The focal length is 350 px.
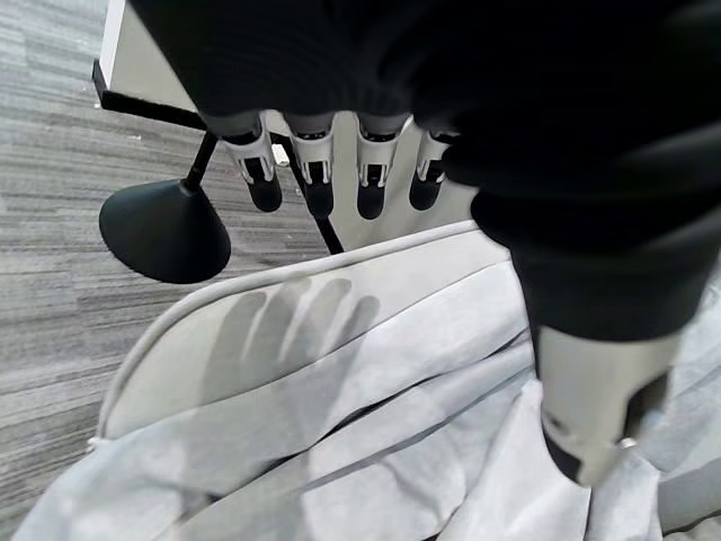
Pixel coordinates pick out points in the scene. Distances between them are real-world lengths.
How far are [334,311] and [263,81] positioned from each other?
17.8 cm

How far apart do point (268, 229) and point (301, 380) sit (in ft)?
2.785

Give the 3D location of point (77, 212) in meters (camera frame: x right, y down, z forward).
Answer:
(-0.592, -0.155, 0.719)

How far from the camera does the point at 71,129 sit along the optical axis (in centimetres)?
80.0

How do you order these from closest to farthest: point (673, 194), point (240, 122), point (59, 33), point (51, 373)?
point (673, 194), point (240, 122), point (51, 373), point (59, 33)

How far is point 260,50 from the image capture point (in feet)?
0.201

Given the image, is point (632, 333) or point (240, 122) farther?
point (240, 122)

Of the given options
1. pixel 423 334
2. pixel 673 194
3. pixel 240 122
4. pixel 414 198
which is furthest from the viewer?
pixel 423 334

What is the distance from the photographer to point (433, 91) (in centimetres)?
6.0

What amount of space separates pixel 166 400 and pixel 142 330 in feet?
1.886

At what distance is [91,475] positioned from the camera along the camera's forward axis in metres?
0.187

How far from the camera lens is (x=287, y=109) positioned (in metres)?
0.080

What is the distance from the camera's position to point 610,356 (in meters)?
0.073

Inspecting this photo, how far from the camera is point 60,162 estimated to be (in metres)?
0.749

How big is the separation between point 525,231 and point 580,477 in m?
0.080

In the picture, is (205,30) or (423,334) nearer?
(205,30)

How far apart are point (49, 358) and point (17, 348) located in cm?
4.5

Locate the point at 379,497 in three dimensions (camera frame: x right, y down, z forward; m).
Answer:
(0.009, 0.150, 0.251)

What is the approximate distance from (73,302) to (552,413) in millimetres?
799

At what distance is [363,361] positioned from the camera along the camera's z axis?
0.246 metres

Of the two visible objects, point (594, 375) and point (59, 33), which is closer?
point (594, 375)

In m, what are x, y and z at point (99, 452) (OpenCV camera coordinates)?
(-0.148, 0.091, 0.194)

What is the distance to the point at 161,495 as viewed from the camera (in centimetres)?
19.6
